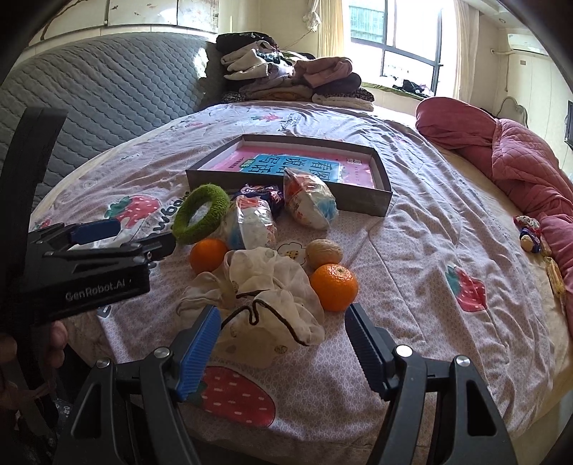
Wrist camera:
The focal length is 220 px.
Prompt: Hey, which is nearer the camera, the spot at 428,99 or the spot at 343,344?
[A] the spot at 428,99
[B] the spot at 343,344
Response: B

Prompt: Hey, which is nearer the camera, the spot at 343,370 or the spot at 338,87?
[A] the spot at 338,87
[B] the spot at 343,370
Response: B

Prompt: Hey, which is nearer the camera, the spot at 131,113 or the spot at 352,383?
[A] the spot at 131,113
[B] the spot at 352,383
Response: B

Prompt: distance from camera to the spot at 226,199?
[A] 8.4 inches
[B] 4.0 inches
[C] 1.9 inches
[D] 0.9 inches
Response: A

Prompt: dist the spot at 428,99 to the spot at 226,199?
[A] 39.6 inches
[B] 19.6 inches
Response: A

